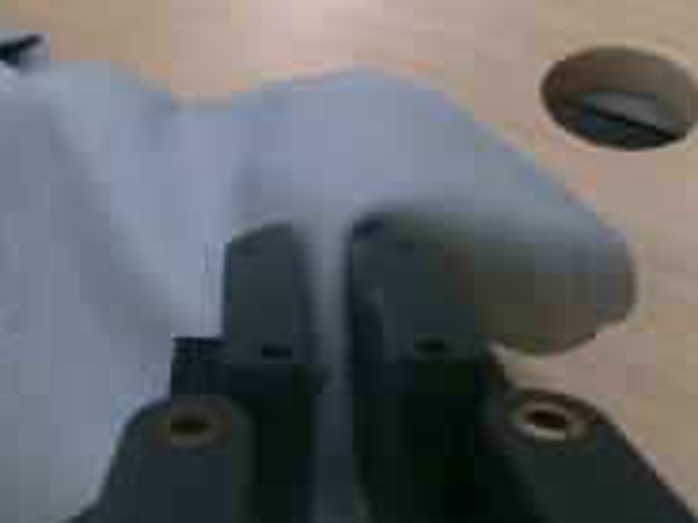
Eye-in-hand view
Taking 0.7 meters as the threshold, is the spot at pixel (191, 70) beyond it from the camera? No
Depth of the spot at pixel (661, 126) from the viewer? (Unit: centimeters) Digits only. 29.7
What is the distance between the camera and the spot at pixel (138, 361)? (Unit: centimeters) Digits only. 13.5
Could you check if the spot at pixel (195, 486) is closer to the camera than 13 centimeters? Yes
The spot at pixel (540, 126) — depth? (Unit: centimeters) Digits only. 27.2
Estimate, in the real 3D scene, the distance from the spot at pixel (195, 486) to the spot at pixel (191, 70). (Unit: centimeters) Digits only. 25.5
